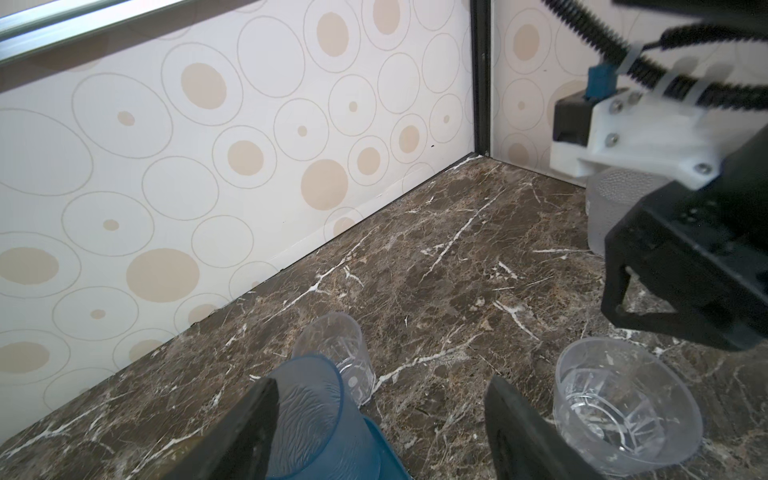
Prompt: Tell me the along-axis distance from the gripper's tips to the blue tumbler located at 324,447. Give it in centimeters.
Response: 4.1 cm in the pointing direction.

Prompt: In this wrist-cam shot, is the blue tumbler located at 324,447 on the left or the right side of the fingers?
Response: Left, judging by the image.

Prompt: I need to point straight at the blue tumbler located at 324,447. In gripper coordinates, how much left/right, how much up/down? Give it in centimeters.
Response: It's 3.7 cm to the left and 10.7 cm down in the gripper's frame.

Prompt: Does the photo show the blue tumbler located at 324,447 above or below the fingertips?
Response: In the photo, the blue tumbler located at 324,447 is below the fingertips.

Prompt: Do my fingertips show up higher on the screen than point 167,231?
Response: No.

